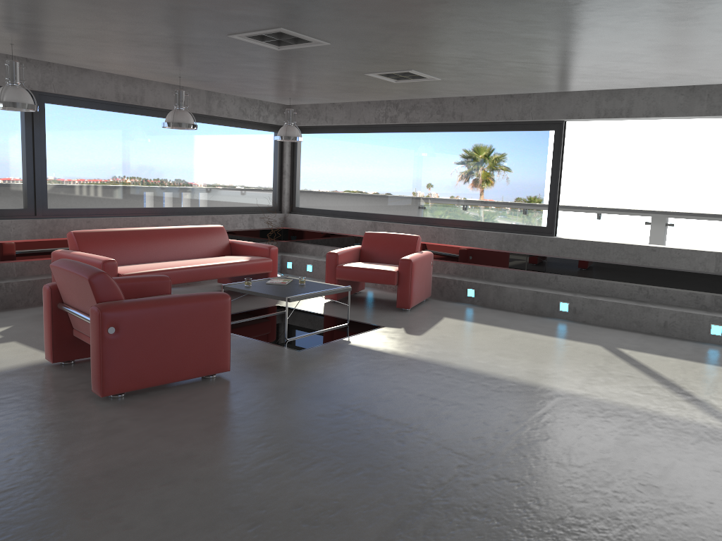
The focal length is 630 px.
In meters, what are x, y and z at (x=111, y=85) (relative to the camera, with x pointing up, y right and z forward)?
(2.36, -3.19, 7.97)

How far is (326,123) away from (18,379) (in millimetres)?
6632

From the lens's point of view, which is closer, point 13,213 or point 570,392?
point 570,392

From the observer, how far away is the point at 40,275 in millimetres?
7495

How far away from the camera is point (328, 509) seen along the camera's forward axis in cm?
302

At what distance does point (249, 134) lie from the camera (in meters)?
10.2

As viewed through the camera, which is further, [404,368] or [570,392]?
[404,368]

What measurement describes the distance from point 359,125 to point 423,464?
23.7 feet

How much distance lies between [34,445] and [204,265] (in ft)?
13.1

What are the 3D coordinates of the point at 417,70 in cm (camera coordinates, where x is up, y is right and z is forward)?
(190, 54, 594)

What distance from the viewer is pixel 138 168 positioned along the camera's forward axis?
861 centimetres

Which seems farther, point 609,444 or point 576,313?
point 576,313

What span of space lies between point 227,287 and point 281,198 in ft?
14.8

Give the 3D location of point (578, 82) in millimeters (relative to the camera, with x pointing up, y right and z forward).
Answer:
(1863, 2149, 6178)

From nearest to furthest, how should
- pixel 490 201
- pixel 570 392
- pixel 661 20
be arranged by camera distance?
pixel 661 20 < pixel 570 392 < pixel 490 201

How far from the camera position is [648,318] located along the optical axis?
7150mm

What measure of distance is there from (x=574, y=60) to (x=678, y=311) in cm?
334

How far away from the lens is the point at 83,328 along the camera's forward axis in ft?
15.8

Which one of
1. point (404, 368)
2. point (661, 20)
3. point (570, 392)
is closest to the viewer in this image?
point (661, 20)

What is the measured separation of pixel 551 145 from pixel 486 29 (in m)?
4.25

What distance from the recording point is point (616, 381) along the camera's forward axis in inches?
207

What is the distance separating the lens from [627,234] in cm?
987

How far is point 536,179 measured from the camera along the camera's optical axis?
8.36 metres
